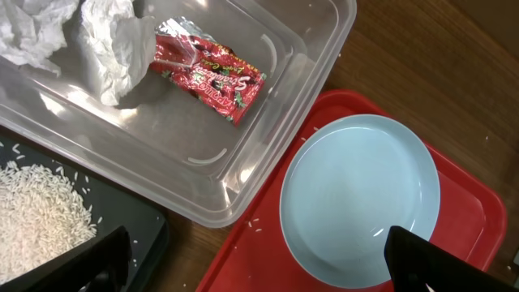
Give the position of the white tissue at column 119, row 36 in the camera frame (x right, y up, z backward), in millimetres.
=> (-115, 90, -213)
